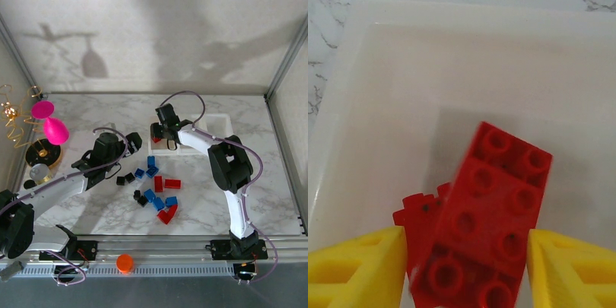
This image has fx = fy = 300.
- the red brick at (492, 208) offset from the fingertips along pointing direction: 0.3 inches
- the red brick at (492, 208) offset above or below gripper aim (wrist camera): up 0.3 inches
- the red brick at (492, 208) sideways distance from gripper: right 0.3 inches
